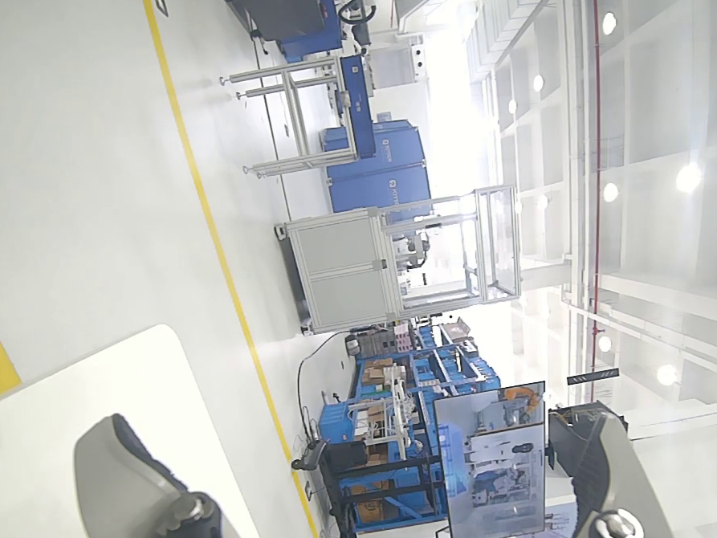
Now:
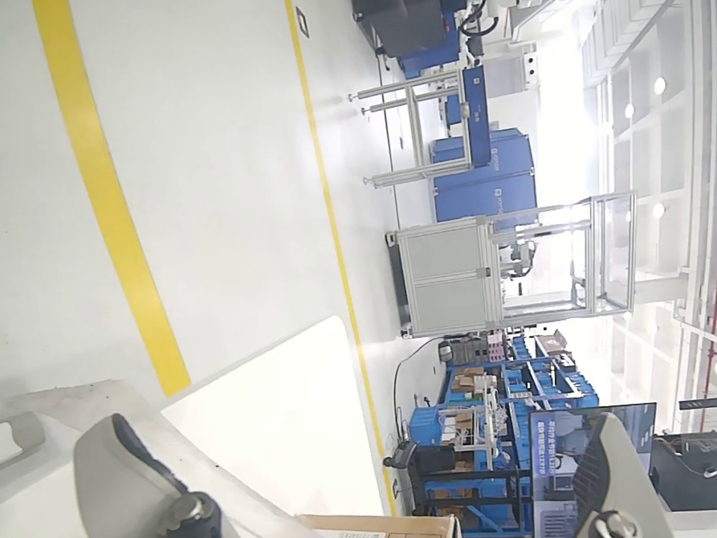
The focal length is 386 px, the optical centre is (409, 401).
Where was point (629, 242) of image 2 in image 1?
[513, 232]
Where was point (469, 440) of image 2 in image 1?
[380, 433]
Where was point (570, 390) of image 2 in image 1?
[474, 375]
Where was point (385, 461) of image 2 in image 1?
[294, 464]
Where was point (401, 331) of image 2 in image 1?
[301, 327]
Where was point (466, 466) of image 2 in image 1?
[380, 458]
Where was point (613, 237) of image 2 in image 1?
[502, 228]
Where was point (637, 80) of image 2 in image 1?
[518, 77]
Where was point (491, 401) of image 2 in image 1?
[399, 391]
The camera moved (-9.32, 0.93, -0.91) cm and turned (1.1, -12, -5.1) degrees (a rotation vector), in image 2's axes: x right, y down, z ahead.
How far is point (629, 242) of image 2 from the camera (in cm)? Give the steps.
Match in image 1: (513, 232)
Lens distortion: small
With the camera's turn undone = (513, 232) rotated by (-1.1, 12, 5.1) degrees = (621, 241)
Parallax in x = 621 - 629 = -8 px, too small to triangulate
Estimated depth ≈ 308.0 cm
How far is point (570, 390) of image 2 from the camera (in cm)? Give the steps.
Match in image 1: (474, 375)
Lens distortion: small
With the camera's turn undone = (474, 375) rotated by (-1.1, 12, 5.1) degrees = (563, 391)
Parallax in x = 563 - 570 = -7 px, too small to triangulate
Estimated depth ≈ 517.0 cm
